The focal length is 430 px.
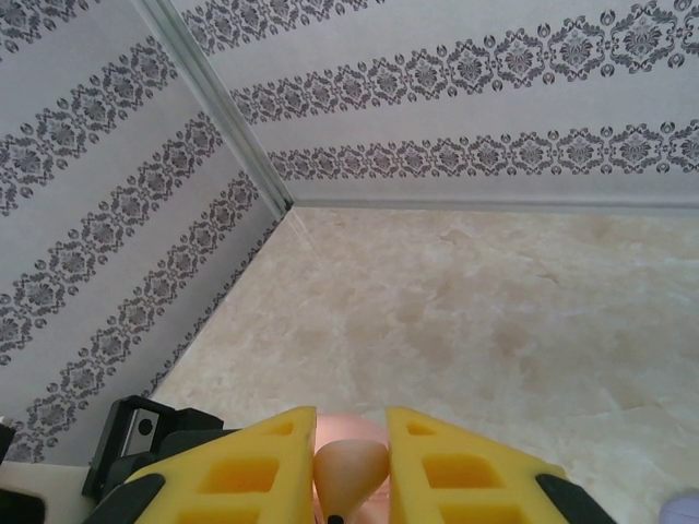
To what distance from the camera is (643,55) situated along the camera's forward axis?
43.9 cm

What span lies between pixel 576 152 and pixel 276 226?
0.590 meters

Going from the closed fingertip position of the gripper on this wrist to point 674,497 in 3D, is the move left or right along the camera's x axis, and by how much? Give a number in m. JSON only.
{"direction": "right", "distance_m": 0.260}

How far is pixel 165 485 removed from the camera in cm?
6.1

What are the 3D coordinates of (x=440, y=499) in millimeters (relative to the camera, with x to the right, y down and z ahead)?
(12, 32, 58)

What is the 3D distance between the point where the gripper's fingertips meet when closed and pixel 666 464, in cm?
39.7

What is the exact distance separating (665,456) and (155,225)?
2.392 feet

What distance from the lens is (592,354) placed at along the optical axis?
44.2 centimetres

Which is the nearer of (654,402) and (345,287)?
(654,402)

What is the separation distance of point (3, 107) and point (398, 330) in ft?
1.883

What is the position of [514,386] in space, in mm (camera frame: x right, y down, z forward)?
(175, 127, 452)

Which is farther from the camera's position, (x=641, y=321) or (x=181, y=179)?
(x=181, y=179)

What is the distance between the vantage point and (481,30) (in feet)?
1.617

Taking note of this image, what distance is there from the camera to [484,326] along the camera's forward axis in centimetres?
51.6

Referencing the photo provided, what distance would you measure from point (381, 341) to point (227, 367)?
0.795 ft

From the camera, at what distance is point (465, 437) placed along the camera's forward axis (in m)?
0.076

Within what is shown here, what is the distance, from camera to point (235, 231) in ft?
2.800

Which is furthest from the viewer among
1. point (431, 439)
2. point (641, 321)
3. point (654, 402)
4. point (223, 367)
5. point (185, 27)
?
point (185, 27)

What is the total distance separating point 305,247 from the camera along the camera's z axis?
76.7cm

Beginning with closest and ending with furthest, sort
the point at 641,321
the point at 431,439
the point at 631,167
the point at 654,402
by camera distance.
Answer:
the point at 431,439, the point at 654,402, the point at 641,321, the point at 631,167

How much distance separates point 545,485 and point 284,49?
0.692m

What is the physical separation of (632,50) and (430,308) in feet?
1.173

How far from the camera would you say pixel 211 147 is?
30.99 inches

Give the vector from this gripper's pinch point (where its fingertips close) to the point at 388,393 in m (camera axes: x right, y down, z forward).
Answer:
(0.045, 0.114, 0.413)

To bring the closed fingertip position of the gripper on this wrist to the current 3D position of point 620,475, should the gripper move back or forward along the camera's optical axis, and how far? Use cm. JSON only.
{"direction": "forward", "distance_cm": 27.1}

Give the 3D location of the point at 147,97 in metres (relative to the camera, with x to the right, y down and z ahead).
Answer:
(-0.323, -0.270, 0.682)
